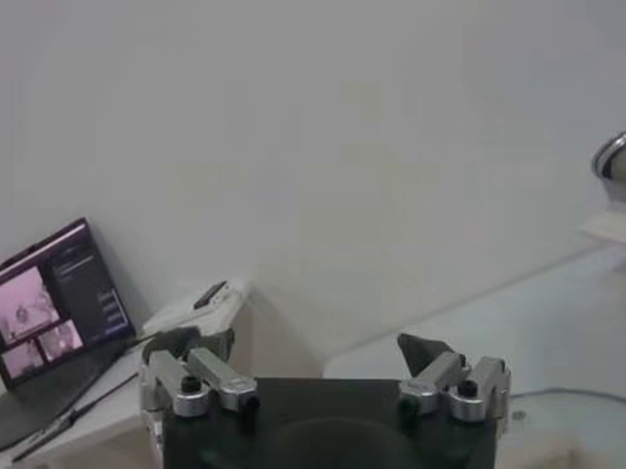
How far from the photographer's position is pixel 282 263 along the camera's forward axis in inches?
30.18

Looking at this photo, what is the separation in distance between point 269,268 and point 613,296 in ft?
1.724

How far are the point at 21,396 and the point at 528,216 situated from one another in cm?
96.4

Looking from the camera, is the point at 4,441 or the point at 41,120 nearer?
the point at 4,441

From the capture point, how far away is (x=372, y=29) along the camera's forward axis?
644 mm

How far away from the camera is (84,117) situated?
74.0cm

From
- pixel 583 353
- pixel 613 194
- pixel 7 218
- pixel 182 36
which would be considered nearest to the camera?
pixel 613 194

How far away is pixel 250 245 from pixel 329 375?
27.2 centimetres

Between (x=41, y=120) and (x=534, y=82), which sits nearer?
(x=534, y=82)

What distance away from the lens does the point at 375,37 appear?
646 mm

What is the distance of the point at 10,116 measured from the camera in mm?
756

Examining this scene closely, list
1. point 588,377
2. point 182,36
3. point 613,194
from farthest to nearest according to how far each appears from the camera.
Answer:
1. point 182,36
2. point 588,377
3. point 613,194

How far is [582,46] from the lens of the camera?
24.18 inches

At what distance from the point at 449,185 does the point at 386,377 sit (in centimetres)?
32.5

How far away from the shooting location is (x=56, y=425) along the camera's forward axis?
533 mm

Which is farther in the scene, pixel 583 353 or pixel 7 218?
pixel 7 218

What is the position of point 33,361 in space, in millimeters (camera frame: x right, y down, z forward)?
(-580, 263, 845)

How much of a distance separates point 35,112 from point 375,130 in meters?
0.616

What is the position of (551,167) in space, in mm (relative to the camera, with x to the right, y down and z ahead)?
(374, -105, 665)

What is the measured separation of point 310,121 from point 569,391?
514mm

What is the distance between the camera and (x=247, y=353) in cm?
82.6

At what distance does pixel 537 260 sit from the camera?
2.311 ft

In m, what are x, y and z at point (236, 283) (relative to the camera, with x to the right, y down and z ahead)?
(-0.143, 0.091, 0.777)
